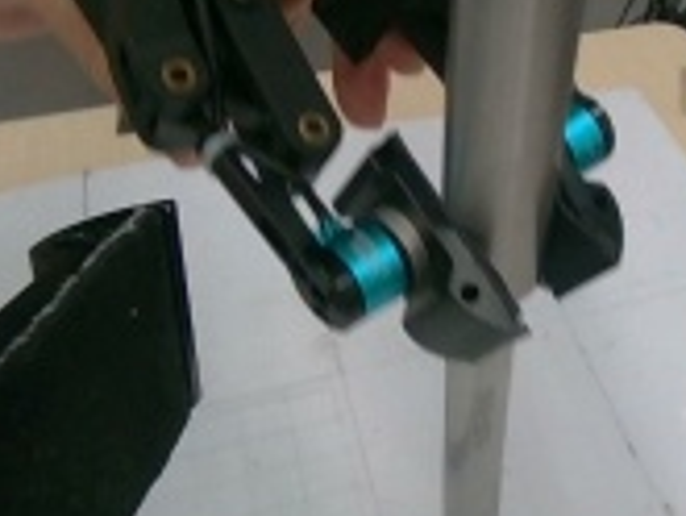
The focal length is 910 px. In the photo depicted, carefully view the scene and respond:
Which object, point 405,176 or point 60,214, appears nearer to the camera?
point 405,176

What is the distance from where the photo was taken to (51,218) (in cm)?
58.5

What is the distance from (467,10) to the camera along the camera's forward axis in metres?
0.127

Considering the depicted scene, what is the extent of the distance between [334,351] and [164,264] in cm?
40.4

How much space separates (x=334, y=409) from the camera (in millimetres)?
469

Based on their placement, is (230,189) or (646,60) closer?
(230,189)

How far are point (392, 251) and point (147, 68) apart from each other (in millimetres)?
47

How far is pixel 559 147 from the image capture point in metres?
0.143

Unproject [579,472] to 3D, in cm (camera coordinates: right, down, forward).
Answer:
(11.5, 10.3, 42.9)

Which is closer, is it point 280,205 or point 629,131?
point 280,205

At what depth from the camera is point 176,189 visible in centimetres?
59.8

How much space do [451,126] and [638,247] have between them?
0.417 meters

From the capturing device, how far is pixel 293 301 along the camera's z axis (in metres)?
0.521

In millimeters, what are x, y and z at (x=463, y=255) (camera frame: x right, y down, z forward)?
(20, 0, 147)

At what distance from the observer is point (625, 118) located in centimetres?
61.6

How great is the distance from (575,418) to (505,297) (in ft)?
1.067

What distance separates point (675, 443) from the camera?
0.434 m

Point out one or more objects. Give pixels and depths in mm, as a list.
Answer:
- spatula (521, 56): 127 mm
